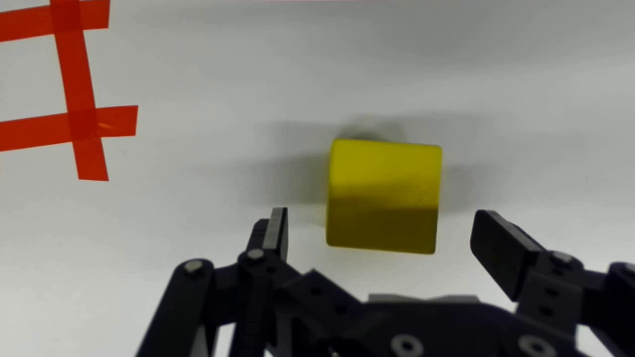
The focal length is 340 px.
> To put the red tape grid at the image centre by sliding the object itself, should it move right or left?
Right.
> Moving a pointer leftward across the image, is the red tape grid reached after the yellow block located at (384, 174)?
Yes.
